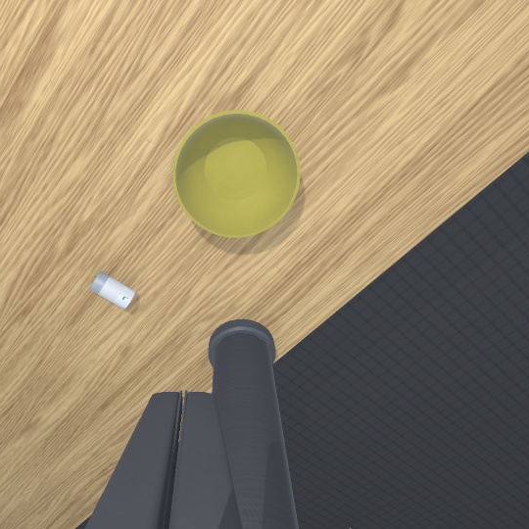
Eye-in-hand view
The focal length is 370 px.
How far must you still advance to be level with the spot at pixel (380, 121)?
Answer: 32.8 cm
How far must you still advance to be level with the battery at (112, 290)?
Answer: 31.5 cm
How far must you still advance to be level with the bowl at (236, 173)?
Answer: 32.8 cm
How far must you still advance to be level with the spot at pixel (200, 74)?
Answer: 33.1 cm
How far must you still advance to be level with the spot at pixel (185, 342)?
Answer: 33.9 cm
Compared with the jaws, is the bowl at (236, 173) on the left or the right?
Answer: right
